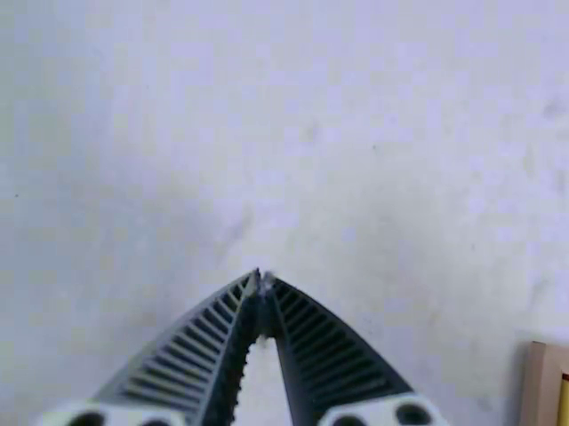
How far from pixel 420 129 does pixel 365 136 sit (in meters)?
0.02

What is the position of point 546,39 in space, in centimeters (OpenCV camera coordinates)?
(11.7, -7.3, 17.4)

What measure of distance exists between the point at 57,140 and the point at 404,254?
0.14m

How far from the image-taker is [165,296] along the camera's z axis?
0.14 metres

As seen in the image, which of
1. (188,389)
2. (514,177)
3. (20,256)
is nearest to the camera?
(188,389)

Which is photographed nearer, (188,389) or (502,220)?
(188,389)

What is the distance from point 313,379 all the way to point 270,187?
0.257 ft

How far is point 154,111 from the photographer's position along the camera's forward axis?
15.2 cm

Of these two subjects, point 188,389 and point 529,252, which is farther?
point 529,252

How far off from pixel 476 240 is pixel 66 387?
15.9 centimetres

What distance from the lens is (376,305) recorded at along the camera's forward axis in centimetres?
15.1

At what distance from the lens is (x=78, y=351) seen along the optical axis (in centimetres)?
14.0

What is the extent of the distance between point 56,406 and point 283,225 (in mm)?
99

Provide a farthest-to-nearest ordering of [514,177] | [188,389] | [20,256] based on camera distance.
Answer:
[514,177] > [20,256] > [188,389]

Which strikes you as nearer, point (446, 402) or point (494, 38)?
point (446, 402)

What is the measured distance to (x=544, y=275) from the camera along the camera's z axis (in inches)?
6.31

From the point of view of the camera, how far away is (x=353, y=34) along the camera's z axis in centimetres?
16.4

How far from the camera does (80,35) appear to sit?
15.3cm

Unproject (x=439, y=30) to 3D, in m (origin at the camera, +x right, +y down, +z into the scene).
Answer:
(0.068, -0.074, 0.169)

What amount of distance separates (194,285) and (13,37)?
0.12 m

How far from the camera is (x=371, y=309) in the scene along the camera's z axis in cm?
15.1

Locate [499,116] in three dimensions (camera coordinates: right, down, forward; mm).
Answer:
(92, -38, 167)

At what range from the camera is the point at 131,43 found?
15.5 centimetres
